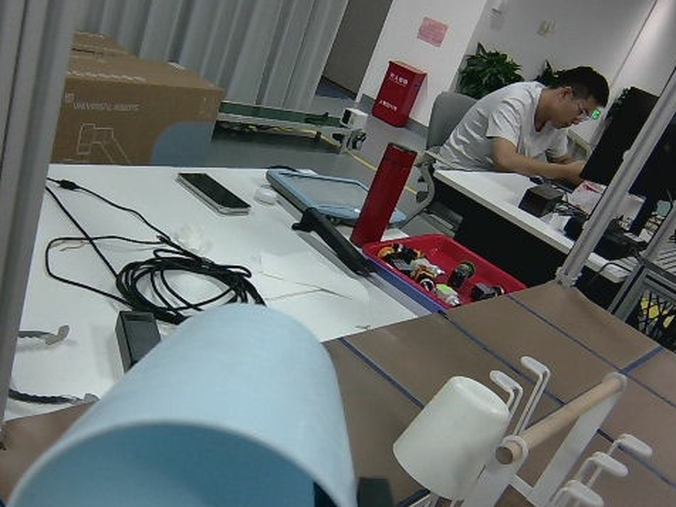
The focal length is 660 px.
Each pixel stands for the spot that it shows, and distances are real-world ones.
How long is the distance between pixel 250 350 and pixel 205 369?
0.73 inches

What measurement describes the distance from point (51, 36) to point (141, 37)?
11.870 feet

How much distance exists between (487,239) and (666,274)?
59.1cm

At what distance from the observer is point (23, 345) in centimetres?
74.7

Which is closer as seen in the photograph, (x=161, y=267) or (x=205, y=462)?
(x=205, y=462)

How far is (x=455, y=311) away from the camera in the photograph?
1083 millimetres

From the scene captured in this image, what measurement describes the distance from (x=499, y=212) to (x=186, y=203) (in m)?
1.144

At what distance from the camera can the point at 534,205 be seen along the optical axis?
84.55 inches

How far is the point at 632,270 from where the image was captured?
185.6cm

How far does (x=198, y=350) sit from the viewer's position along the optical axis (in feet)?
0.526

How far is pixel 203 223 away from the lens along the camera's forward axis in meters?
1.216

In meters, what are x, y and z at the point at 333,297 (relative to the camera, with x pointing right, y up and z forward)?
(-0.009, -0.076, 1.138)

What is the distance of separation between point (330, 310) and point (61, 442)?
3.183 feet

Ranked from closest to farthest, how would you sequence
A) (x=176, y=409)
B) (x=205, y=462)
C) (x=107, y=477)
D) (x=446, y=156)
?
(x=176, y=409) → (x=107, y=477) → (x=205, y=462) → (x=446, y=156)

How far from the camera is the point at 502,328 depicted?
1.087 m

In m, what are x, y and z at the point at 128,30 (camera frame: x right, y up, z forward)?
(-1.152, 1.225, 3.631)

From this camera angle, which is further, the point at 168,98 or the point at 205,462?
the point at 168,98

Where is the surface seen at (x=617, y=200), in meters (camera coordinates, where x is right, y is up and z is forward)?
(0.535, 0.100, 1.295)

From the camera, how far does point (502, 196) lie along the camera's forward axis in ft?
7.292

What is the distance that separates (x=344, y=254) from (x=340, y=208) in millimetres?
199

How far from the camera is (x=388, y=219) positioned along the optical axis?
1378mm

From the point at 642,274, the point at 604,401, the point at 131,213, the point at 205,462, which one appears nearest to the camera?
the point at 205,462
